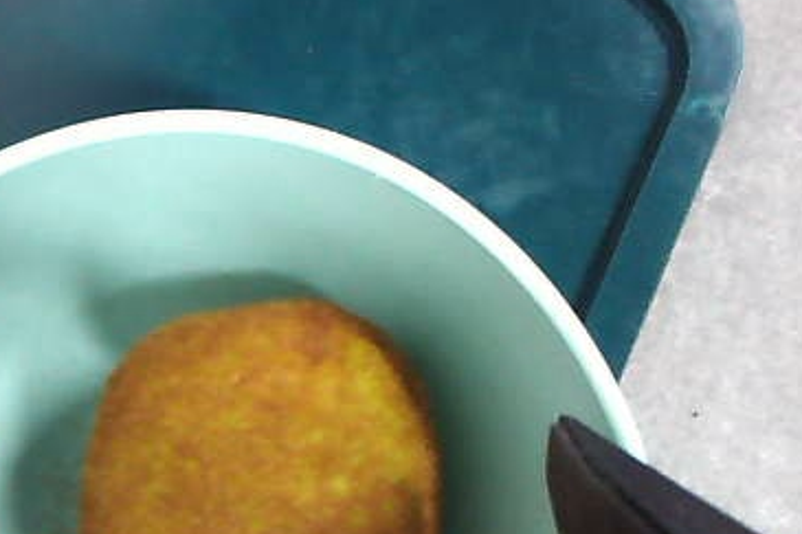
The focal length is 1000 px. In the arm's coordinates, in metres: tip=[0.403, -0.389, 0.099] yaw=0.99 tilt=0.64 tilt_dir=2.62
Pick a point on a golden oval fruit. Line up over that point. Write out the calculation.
Golden oval fruit: pixel (258, 521)
Spot straight below the gripper: (283, 459)
Gap right in the picture ≈ -0.004 m
Gap up in the picture ≈ -0.009 m
Picture right, in the arm's axes = (cos(yaw), sin(yaw)) = (cos(0.99), sin(0.99)) = (0.549, 0.836)
Picture up, in the arm's axes = (-sin(yaw), cos(yaw)) = (-0.836, 0.549)
Move = gap right × picture right + gap up × picture up = -0.004 × (0.549, 0.836) + (-0.009) × (-0.836, 0.549) = (0.005, -0.008) m
New position = tip + move = (0.403, -0.389) + (0.005, -0.008) = (0.408, -0.397) m
Length of the move = √(0.005² + (-0.008)²) = 0.009 m
Lined up already (within 0.02 m)? 0.009 < 0.02, so yes
